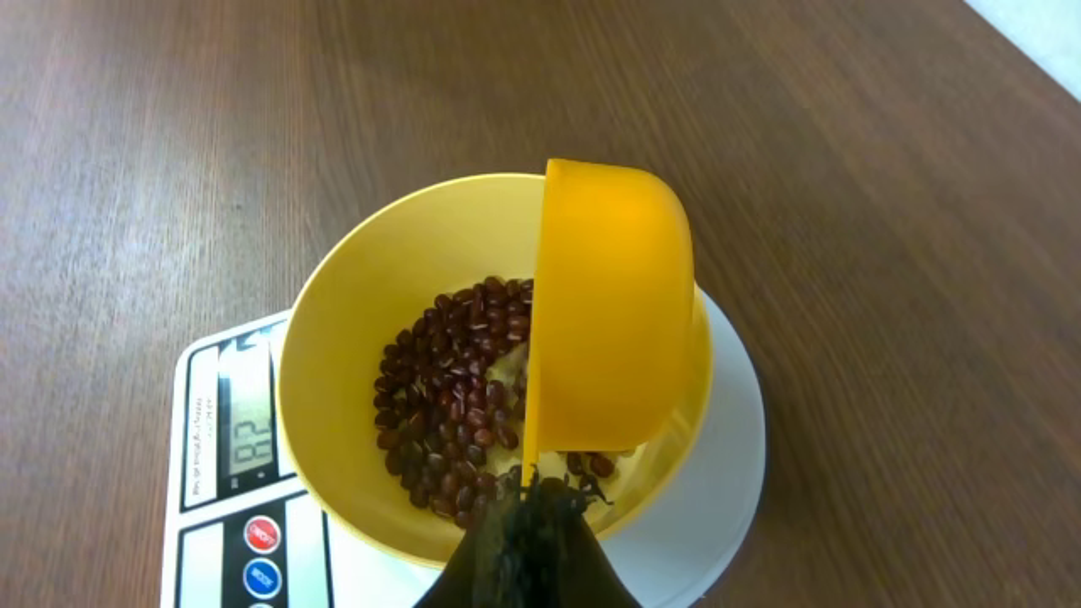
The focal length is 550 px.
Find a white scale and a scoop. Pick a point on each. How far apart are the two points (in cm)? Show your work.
White scale: pixel (260, 554), depth: about 18.6 cm
Scoop: pixel (613, 293), depth: about 9.6 cm
Offset in the image plane: about 13.9 cm
Depth offset = 18.6 - 9.6 = 9.0 cm
Distance = sqrt(offset in the image plane^2 + depth offset^2) = sqrt(13.9^2 + 9.0^2) = 16.6 cm
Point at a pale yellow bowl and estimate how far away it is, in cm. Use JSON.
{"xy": [451, 235], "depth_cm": 19.2}
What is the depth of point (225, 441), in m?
0.209
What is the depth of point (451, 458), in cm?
17.3
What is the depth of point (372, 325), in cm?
18.5
